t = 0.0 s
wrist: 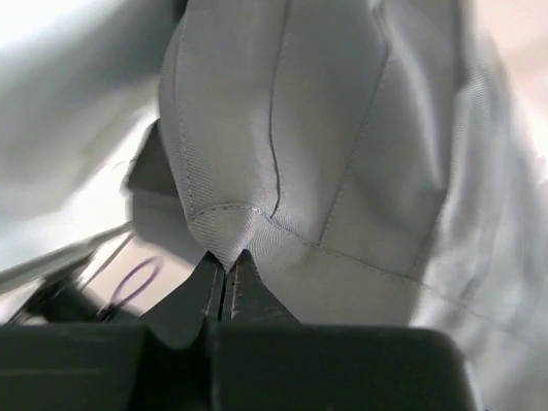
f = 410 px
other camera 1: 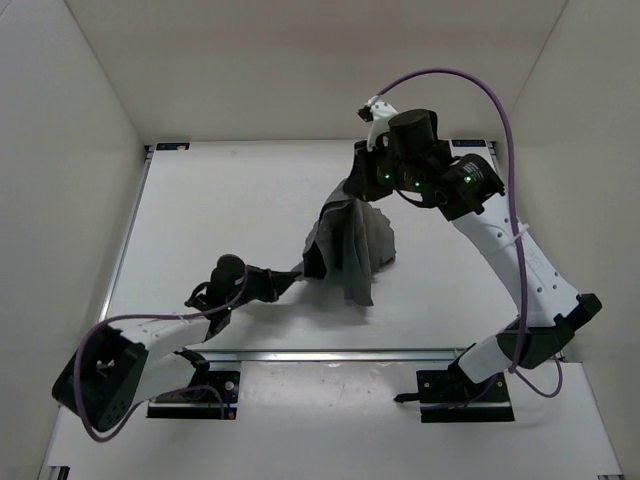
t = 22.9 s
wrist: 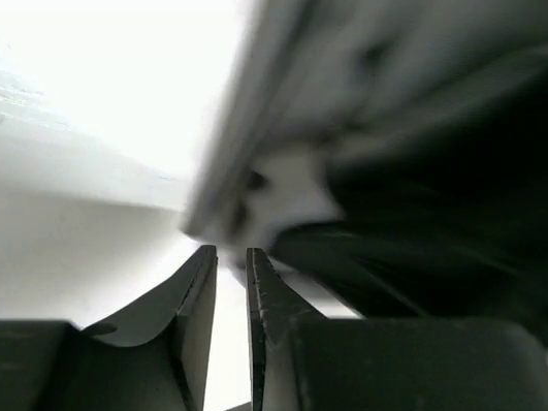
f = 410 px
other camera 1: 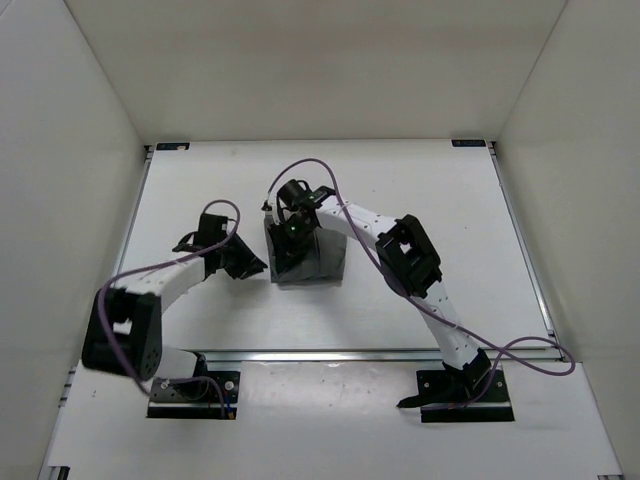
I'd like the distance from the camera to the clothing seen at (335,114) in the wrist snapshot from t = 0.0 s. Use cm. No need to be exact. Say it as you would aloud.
eighteen centimetres
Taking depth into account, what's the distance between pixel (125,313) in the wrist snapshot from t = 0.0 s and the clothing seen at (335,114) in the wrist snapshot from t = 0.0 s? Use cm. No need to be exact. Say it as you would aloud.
thirty-nine centimetres
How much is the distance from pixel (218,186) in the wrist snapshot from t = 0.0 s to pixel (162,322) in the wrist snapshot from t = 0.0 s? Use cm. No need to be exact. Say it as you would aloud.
seven centimetres
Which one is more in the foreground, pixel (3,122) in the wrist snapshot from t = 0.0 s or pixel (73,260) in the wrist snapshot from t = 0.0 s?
pixel (3,122) in the wrist snapshot from t = 0.0 s
